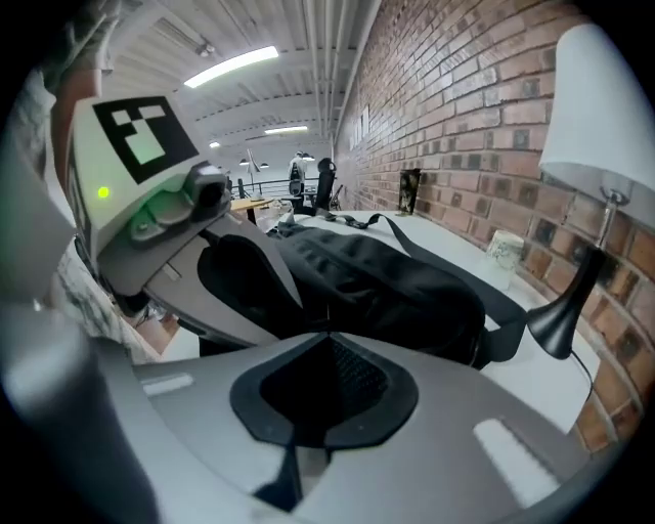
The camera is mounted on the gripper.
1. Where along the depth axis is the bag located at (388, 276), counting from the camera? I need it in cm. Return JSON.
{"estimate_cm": 12.3}
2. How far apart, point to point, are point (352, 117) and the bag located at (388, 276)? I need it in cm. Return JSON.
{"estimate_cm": 264.4}
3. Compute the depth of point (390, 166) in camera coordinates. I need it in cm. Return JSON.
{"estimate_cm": 85.2}
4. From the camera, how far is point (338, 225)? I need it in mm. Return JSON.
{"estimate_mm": 478}
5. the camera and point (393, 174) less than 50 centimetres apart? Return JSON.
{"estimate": false}
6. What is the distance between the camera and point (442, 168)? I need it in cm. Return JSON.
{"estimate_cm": 42.5}
